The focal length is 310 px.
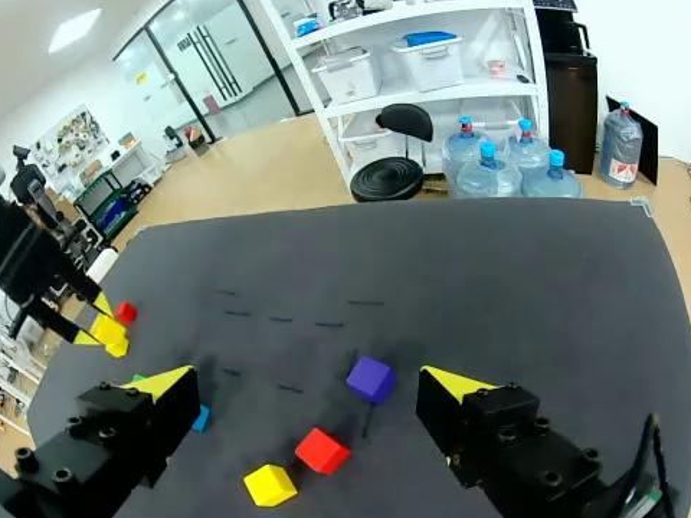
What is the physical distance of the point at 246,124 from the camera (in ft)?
12.334

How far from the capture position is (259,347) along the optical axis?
0.347 m

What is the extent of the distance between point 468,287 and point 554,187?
0.860 metres

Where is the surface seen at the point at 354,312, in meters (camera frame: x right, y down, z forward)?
(0.011, 0.061, 0.342)

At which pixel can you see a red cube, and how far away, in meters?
(320,448), 0.216 meters

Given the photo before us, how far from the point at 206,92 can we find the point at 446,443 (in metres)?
4.539

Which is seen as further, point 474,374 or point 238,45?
point 238,45

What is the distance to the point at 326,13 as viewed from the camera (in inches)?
45.09

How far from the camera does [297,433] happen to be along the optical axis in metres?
0.259

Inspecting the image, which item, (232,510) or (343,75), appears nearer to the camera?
(232,510)

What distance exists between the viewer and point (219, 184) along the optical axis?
2.788 m

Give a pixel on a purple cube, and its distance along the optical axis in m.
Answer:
[369,377], 0.250 m

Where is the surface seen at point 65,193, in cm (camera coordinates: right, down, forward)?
(-358.0, -88.5, 261.4)

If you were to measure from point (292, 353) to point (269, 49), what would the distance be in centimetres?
365.8

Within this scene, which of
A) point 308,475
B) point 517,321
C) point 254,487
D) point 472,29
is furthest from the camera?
point 472,29

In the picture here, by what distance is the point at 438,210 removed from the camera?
0.411 meters

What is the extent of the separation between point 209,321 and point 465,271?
35.1 centimetres

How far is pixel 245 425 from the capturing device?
277mm

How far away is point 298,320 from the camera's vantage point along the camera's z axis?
1.176 feet
